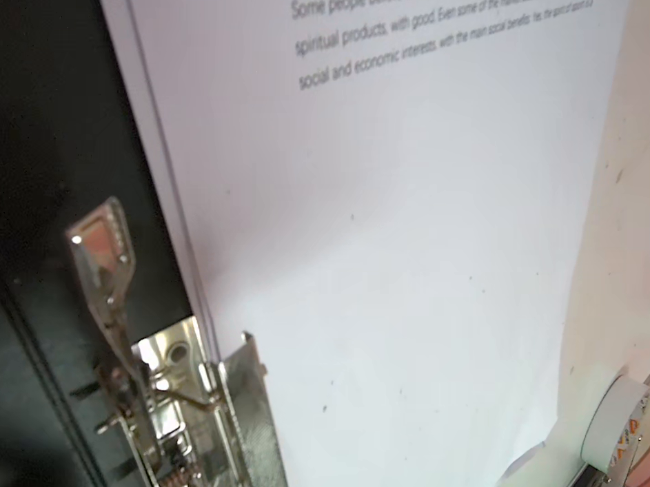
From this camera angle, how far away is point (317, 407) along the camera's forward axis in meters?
0.14

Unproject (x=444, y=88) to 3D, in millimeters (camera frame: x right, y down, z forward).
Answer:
(34, -41, 140)

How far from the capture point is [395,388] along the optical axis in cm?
16.6

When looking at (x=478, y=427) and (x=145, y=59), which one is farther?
(x=478, y=427)

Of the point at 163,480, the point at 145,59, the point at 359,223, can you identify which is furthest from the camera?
the point at 359,223

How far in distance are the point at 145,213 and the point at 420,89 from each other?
0.08 meters

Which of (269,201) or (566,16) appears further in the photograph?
(566,16)

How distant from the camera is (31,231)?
2.97 inches

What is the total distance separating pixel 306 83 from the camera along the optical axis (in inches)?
4.15

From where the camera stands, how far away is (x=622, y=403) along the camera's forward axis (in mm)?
436

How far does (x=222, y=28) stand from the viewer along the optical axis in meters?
0.09

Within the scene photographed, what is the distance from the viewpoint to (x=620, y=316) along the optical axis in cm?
38.8

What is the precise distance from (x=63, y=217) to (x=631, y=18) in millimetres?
247

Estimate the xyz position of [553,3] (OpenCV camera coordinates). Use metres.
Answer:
(0.078, -0.076, 0.169)

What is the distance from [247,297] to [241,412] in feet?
0.09

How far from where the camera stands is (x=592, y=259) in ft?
0.95

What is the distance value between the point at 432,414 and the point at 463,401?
0.085ft
